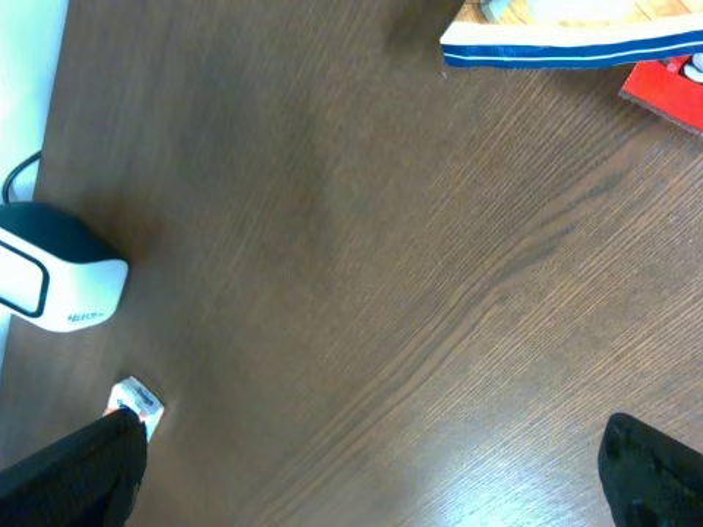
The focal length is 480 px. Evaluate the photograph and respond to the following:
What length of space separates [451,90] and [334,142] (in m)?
0.088

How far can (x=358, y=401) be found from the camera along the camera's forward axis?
386 mm

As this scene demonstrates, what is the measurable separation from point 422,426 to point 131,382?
1.091ft

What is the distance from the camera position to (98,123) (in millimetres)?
431

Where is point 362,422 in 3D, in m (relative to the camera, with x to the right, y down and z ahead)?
(0.010, 0.130, 0.390)

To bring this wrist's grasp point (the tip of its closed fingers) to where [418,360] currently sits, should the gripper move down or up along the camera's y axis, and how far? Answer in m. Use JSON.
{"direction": "down", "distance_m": 0.037}

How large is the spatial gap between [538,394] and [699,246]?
0.133 m

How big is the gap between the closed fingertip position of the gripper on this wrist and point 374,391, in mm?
288

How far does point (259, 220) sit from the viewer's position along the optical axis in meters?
0.378

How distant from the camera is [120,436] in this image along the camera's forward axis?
8.8cm

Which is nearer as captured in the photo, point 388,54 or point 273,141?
point 388,54

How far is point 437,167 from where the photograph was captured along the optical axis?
298 millimetres

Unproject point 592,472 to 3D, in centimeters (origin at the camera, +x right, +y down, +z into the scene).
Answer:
(16.1, 14.0, 30.9)

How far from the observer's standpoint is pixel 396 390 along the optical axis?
36.5 cm

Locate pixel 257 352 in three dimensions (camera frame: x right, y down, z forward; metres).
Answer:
(-0.082, 0.078, 0.422)

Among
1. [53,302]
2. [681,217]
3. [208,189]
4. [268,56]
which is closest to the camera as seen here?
[681,217]

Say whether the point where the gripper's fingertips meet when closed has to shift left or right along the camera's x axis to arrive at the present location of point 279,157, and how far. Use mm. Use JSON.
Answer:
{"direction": "left", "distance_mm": 57}

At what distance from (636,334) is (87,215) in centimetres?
48.3

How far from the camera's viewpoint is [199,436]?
500 millimetres

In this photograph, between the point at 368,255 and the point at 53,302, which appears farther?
the point at 53,302

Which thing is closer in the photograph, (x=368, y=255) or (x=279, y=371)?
(x=368, y=255)

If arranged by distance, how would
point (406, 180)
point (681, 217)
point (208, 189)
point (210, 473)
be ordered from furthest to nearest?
1. point (210, 473)
2. point (208, 189)
3. point (406, 180)
4. point (681, 217)

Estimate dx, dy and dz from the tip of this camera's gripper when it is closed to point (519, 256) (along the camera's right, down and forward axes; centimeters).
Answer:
(10.0, -3.9, 19.5)

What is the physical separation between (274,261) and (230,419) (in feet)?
0.606

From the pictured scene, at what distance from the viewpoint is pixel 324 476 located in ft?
1.413

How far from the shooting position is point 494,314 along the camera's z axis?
1.013 feet

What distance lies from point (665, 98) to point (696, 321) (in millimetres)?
129
